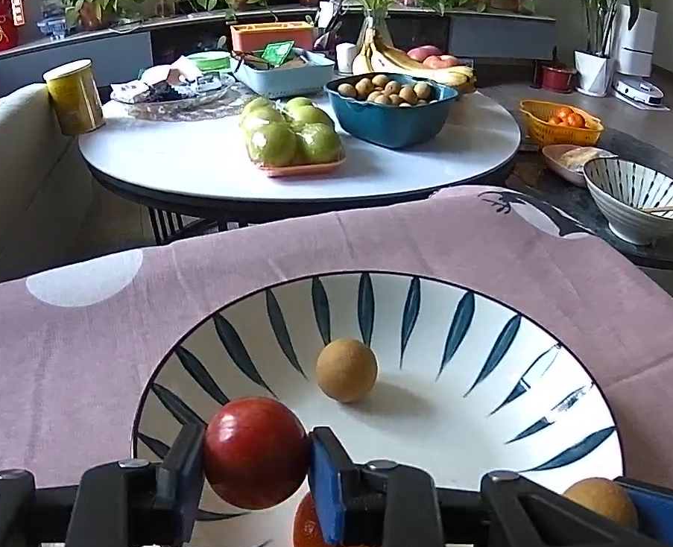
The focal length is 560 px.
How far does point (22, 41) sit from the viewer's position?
1.876 meters

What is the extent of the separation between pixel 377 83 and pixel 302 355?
2.292 ft

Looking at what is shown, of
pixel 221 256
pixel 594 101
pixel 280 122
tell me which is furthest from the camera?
pixel 594 101

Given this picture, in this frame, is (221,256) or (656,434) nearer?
(656,434)

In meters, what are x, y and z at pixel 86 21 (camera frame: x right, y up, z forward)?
(-0.955, 1.034, 1.912)

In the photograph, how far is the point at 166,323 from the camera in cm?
26.8

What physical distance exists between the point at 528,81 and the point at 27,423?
305.8cm

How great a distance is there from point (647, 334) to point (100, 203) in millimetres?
1047

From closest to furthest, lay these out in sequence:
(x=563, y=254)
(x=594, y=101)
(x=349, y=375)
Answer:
(x=349, y=375)
(x=563, y=254)
(x=594, y=101)

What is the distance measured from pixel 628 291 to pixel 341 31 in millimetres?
1137

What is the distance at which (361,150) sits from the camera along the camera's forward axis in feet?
2.499

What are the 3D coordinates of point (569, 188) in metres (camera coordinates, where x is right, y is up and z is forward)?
(0.409, 0.151, 0.907)

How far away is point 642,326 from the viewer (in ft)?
0.939

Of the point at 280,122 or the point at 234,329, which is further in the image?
the point at 280,122

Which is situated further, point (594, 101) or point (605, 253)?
point (594, 101)

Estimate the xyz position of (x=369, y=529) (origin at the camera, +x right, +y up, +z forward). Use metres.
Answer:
(0.007, -0.047, 0.097)

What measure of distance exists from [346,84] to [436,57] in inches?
10.40

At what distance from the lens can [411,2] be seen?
2.309 metres

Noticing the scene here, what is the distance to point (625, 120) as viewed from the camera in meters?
2.519

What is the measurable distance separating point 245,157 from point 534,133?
60.2 centimetres

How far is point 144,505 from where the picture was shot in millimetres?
92

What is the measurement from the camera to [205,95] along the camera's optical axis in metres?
0.929

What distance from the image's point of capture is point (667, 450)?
0.213 m
